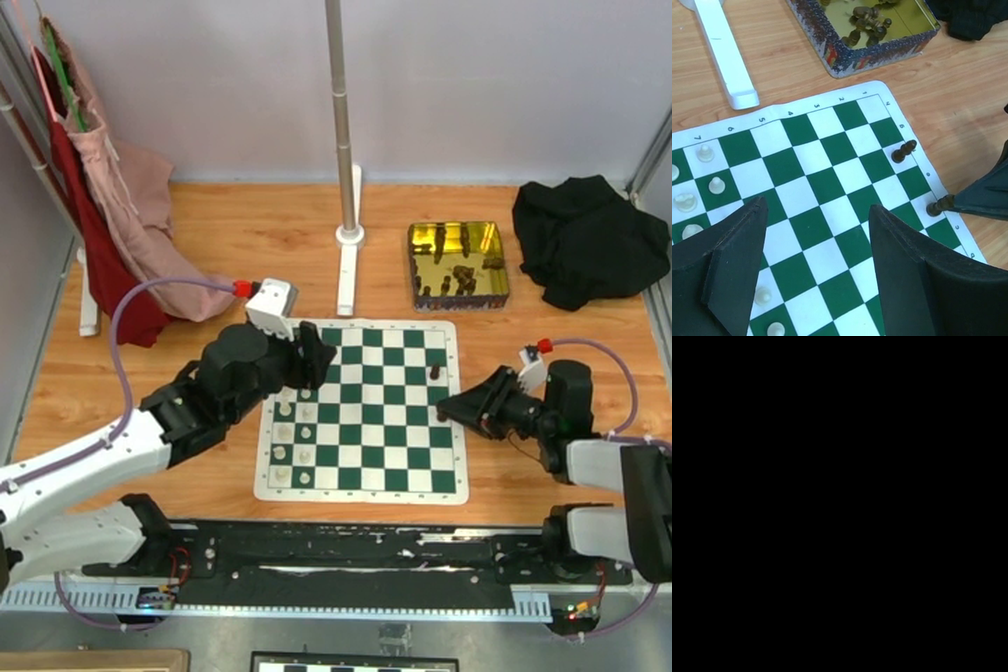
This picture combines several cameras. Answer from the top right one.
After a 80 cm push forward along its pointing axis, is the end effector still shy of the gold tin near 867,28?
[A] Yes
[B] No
[B] No
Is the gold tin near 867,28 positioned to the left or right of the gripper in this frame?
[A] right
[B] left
[A] right
